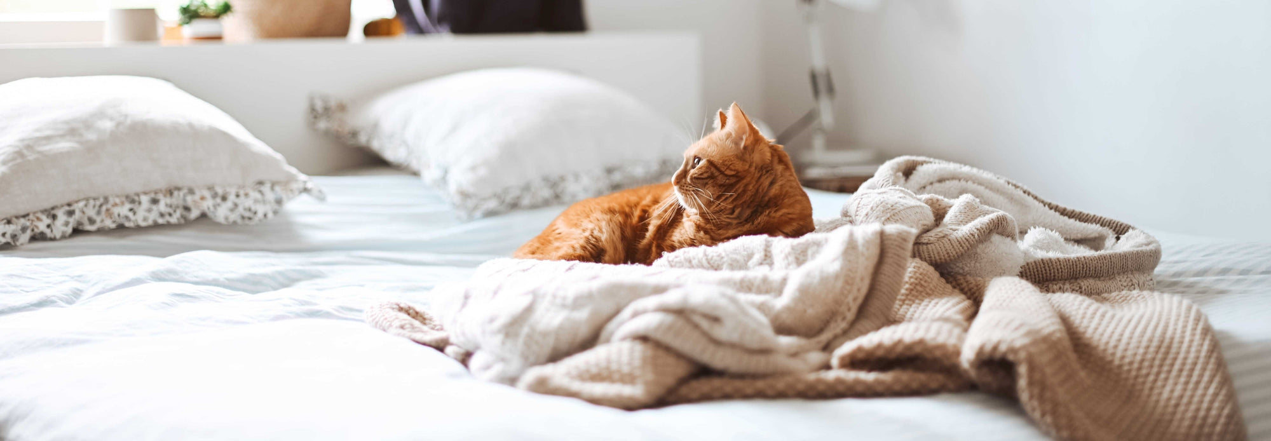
<question>How far back from the ginger cat at pixel (686, 204) is the white pillow at pixel (511, 136) along the optical axis?</question>
<answer>56 centimeters</answer>
<question>Please tell me whether the surface at (1112, 271) or the surface at (60, 223) is farther from the camera.</question>
<answer>the surface at (60, 223)</answer>
<question>From the camera's viewpoint, is the surface at (1094, 76) closer in than the surface at (90, 125)? Write 1 for yes and 0 for no.</question>
<answer>0</answer>
<question>So how far is the white pillow at pixel (511, 136) from the ginger cat at pixel (686, 204)?</question>
<answer>64 centimeters</answer>
